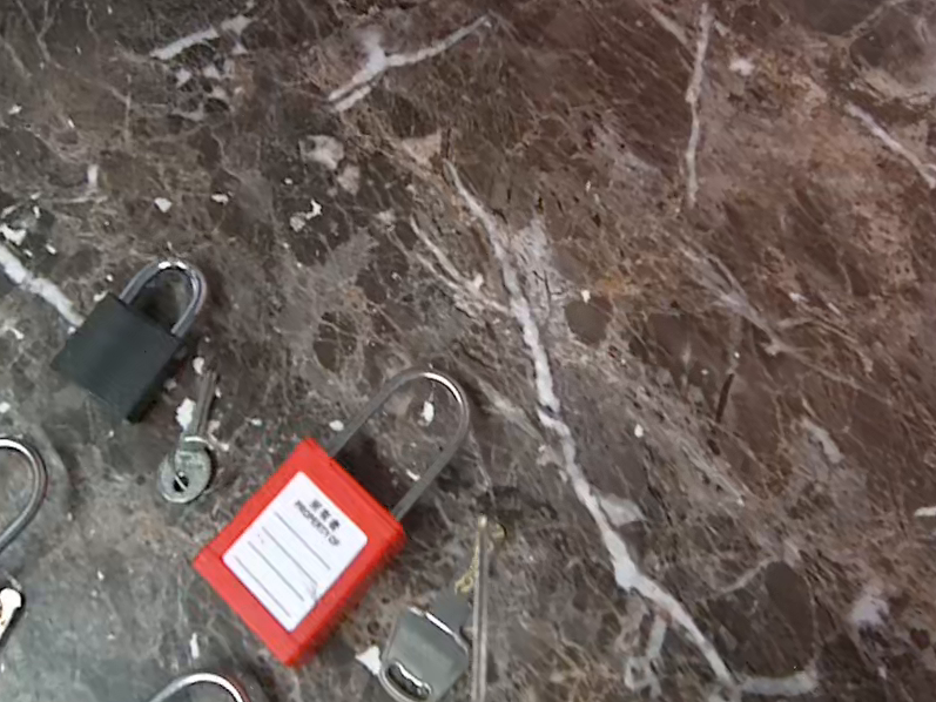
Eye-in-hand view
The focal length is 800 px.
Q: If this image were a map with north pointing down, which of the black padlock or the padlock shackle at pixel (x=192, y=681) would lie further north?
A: the padlock shackle
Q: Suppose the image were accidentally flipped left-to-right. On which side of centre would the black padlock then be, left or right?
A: right
